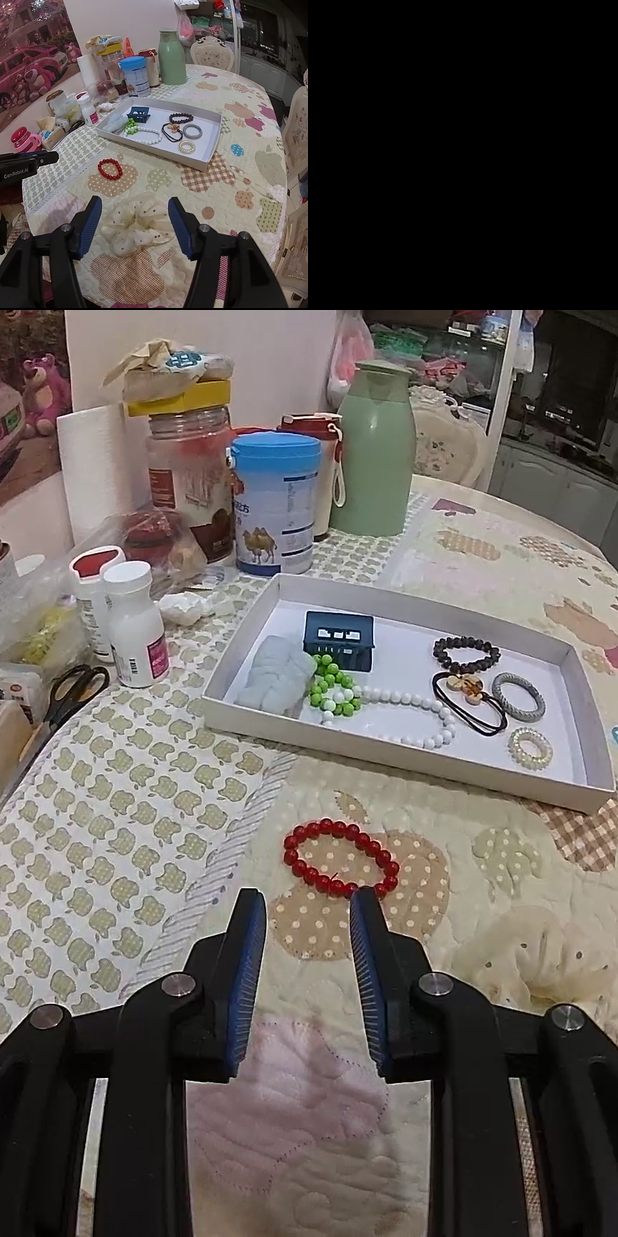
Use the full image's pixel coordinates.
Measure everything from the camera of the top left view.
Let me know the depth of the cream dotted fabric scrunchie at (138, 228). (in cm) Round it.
22
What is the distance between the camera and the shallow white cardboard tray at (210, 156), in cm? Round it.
31
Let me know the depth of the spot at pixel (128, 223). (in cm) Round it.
22
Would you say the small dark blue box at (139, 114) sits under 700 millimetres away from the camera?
yep
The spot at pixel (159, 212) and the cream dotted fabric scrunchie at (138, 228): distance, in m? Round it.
0.05
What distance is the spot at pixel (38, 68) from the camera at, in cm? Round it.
36
